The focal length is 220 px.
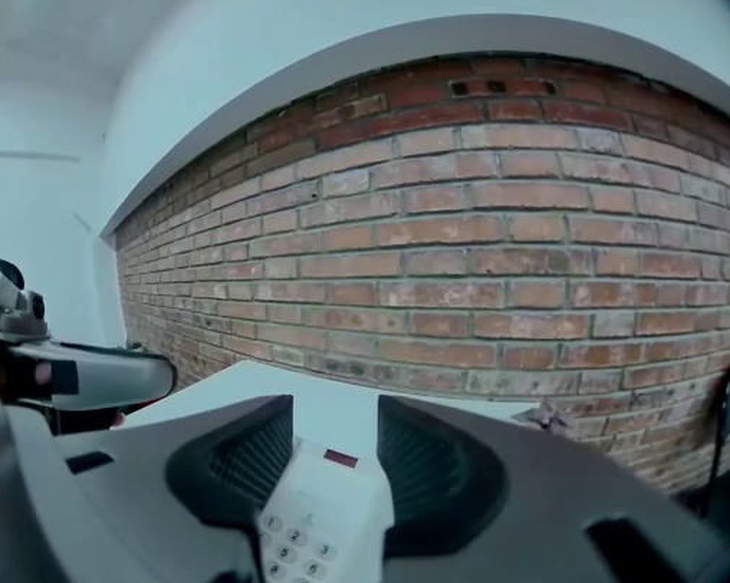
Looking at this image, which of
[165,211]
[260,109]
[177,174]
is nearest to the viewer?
[260,109]

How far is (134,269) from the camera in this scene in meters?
0.88

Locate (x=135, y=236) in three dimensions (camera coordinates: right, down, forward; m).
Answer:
(-1.318, -0.330, 0.835)

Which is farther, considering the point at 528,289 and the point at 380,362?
the point at 380,362

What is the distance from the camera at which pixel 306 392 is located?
17.62 inches

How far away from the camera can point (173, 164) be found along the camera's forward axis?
501 mm

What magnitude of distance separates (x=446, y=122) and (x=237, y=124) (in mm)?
502

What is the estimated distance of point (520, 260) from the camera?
343mm

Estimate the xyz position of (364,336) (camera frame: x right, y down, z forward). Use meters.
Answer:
(-0.001, 0.095, 0.451)

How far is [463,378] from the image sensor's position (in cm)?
39.7

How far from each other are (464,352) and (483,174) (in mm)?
323

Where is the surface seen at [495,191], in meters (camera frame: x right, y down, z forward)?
(0.231, -0.172, 0.341)

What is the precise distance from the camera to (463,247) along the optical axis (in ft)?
1.22

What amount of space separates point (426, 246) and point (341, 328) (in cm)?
24.2

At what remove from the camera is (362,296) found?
0.44 m

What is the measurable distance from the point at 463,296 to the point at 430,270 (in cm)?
7.5

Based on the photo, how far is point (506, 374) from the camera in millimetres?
370

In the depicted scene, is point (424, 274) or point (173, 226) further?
point (173, 226)

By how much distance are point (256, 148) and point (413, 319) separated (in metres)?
0.59

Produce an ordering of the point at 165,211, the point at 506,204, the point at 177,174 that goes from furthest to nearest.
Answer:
1. the point at 165,211
2. the point at 177,174
3. the point at 506,204

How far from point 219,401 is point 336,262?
39.6 cm

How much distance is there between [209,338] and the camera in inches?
25.47
